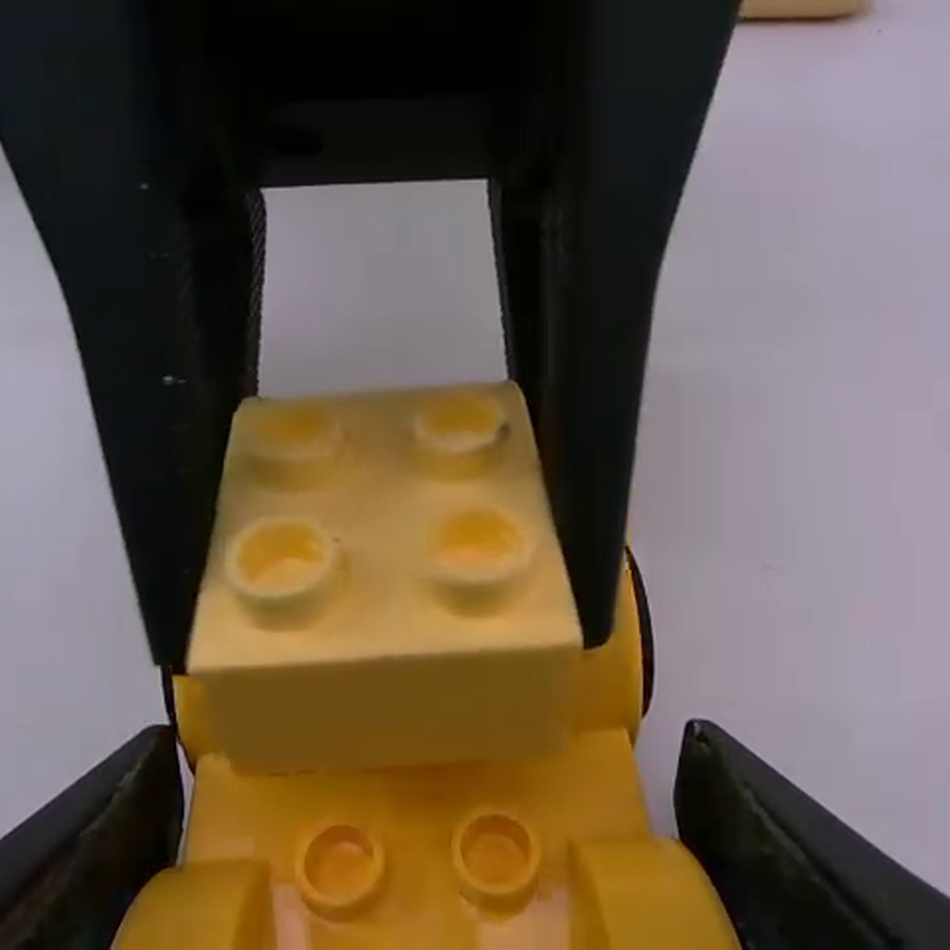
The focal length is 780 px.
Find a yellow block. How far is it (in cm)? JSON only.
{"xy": [388, 622], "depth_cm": 7.0}
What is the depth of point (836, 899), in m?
0.059
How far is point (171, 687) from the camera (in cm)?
10.1
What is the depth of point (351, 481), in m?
0.082
